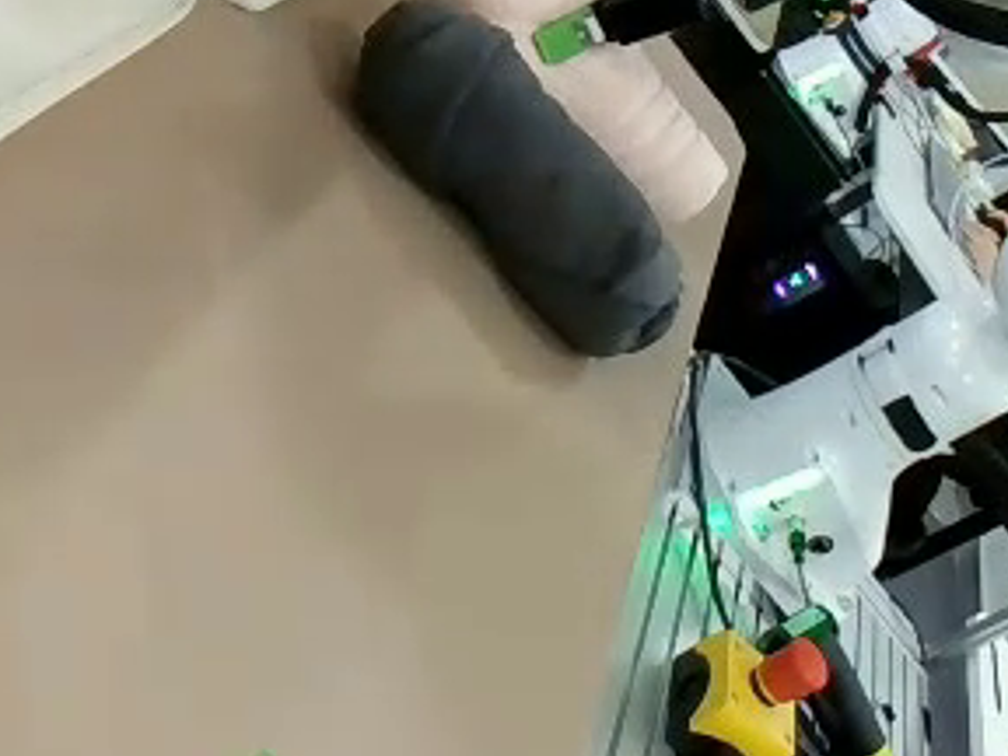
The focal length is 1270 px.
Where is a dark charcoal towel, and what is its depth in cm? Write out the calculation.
Position in the image: (456, 113)
Endpoints: (378, 20), (667, 330)
Size in pixels = sqrt((667 - 378)^2 + (330 - 20)^2) = 424 px
True size: about 21.4 cm
Depth = focal length * true size / size in pixels = 1270 * 21.4 / 424 = 64.1 cm
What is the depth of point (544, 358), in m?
0.638
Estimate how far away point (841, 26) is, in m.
2.093
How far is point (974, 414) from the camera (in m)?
1.019
